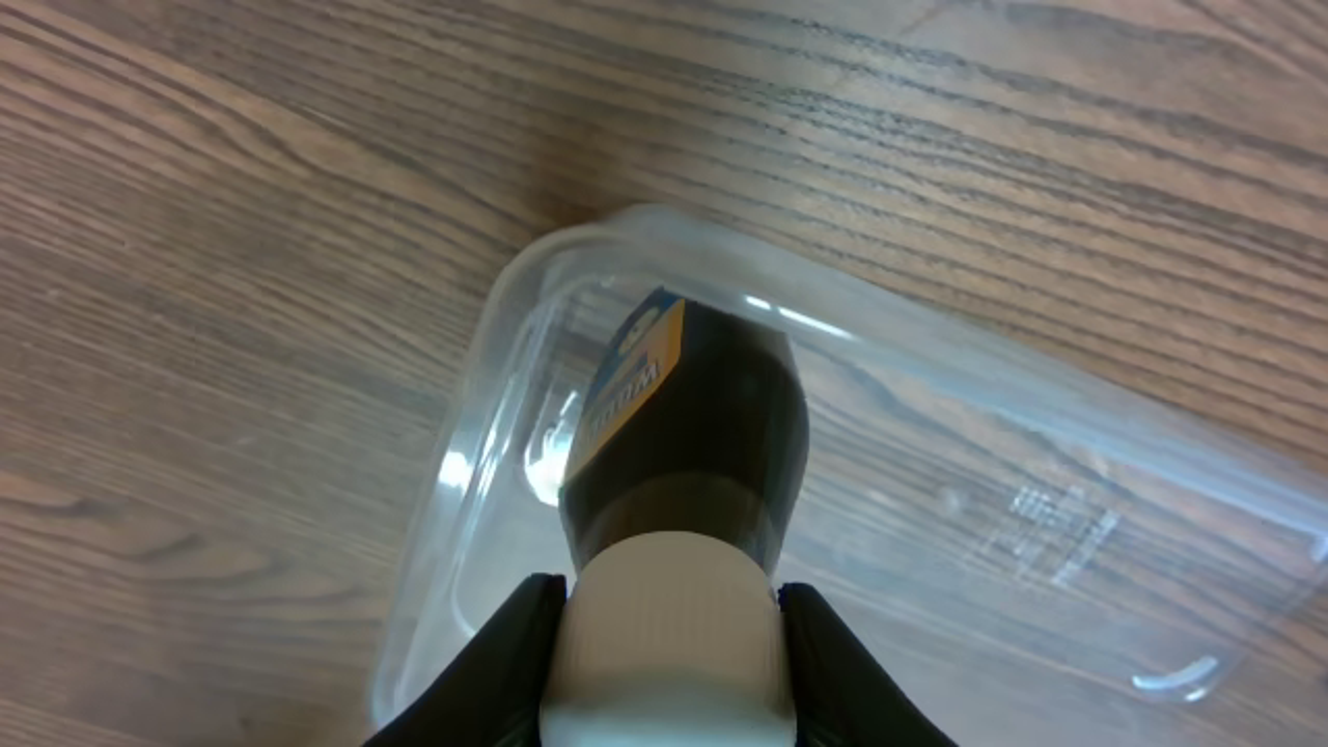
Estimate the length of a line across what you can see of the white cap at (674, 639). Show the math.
True size ≈ 2.6 cm
Opposite edges: (557, 639), (781, 639)
Apparent size = 781 - 557 = 224 px
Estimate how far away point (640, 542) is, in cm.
8.5
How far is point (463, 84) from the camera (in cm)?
18.6
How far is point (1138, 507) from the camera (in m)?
0.24
